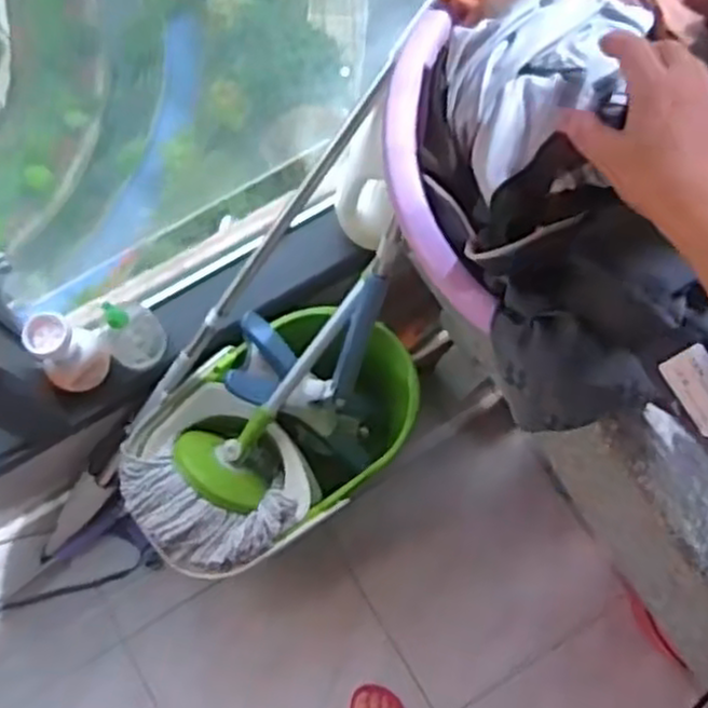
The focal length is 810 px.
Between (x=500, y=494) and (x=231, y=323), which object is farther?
(x=500, y=494)

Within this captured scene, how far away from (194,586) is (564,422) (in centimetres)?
108.8

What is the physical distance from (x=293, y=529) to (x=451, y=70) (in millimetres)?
787

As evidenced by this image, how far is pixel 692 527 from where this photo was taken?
680 millimetres

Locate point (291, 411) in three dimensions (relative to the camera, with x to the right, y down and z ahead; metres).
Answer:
(-0.100, 0.093, 1.297)

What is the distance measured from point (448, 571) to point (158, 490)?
561 mm

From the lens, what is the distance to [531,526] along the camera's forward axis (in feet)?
4.716

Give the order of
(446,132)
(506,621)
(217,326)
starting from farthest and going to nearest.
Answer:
(506,621) → (217,326) → (446,132)

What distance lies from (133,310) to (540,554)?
0.807m

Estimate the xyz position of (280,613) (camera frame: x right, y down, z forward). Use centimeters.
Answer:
(-13.4, 47.2, 147.2)

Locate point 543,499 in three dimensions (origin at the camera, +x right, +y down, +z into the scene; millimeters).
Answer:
(338, 259, 1442)

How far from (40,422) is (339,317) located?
483mm

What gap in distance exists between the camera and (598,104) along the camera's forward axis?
1.872 feet

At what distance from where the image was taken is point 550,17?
57.7cm

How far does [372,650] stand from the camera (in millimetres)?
1442

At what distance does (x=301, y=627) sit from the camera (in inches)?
57.75

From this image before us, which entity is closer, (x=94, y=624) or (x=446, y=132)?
(x=446, y=132)

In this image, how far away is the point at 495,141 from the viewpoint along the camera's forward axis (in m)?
0.572

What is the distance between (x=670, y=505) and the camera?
2.236 feet

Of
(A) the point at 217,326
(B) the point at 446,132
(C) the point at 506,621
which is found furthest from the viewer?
(C) the point at 506,621

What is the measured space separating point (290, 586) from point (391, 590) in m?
0.183

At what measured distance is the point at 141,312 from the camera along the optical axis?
4.105 ft
